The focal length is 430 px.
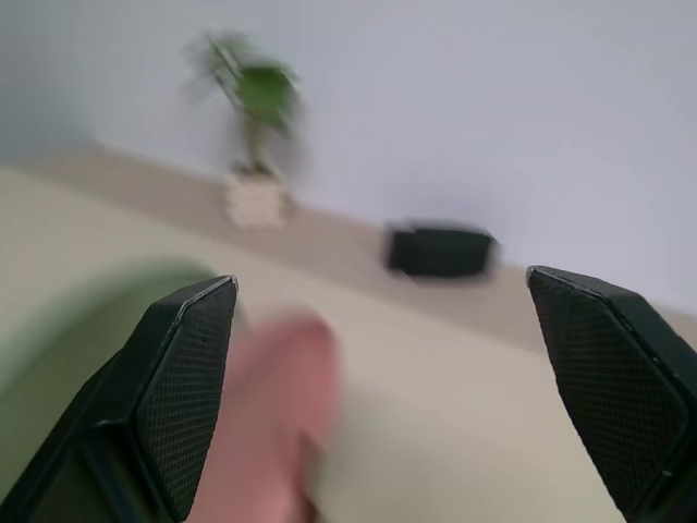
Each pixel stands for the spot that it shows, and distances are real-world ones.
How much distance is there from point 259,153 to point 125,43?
1.220ft

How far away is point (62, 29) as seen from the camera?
2.727 ft

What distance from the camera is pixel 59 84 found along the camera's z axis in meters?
0.888

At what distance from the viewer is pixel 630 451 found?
2.64 inches

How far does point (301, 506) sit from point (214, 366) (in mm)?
243

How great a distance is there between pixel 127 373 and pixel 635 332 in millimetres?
78

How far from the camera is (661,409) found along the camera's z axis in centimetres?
6.1

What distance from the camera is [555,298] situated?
0.091 m

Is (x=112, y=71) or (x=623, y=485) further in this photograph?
(x=112, y=71)

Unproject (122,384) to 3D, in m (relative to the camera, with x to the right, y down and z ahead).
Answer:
(-0.031, 0.017, 0.060)

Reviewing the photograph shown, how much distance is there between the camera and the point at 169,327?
0.069 m

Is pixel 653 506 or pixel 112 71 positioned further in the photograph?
pixel 112 71

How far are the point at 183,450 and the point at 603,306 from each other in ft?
0.245

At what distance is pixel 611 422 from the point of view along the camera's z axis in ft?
0.234

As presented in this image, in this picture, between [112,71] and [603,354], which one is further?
[112,71]

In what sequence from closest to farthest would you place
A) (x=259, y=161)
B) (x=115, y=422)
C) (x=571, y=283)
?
(x=115, y=422) → (x=571, y=283) → (x=259, y=161)

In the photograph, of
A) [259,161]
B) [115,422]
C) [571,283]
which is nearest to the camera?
[115,422]

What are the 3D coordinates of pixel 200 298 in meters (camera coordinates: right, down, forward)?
(-0.027, 0.007, 0.082)

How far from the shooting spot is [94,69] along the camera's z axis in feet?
2.749

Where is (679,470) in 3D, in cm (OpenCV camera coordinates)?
(4.7, 2.9, 6.0)

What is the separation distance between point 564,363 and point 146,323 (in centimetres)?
8.0

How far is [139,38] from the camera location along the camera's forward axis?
2.543 ft
